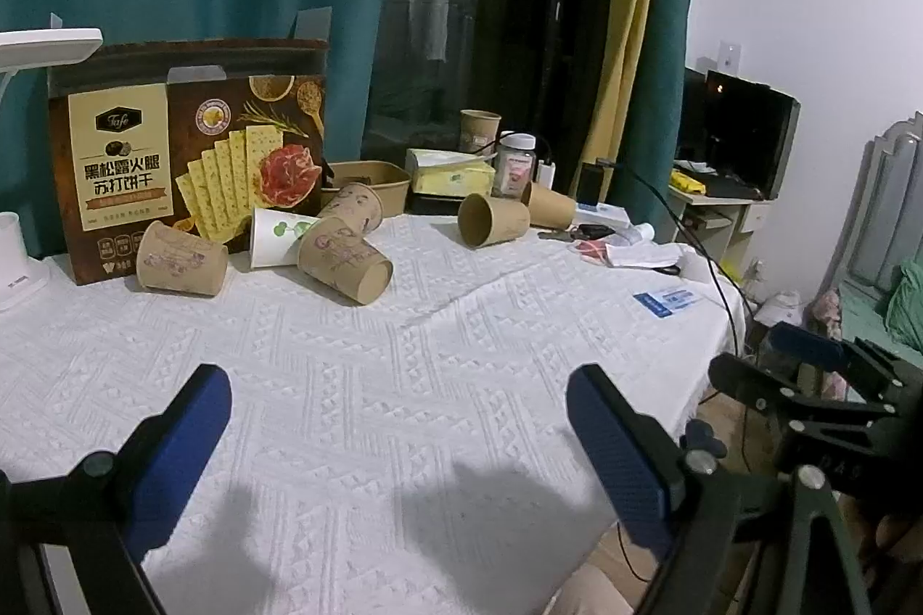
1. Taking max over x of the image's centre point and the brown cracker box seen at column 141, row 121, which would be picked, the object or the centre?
the centre
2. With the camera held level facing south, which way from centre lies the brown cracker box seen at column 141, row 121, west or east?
east
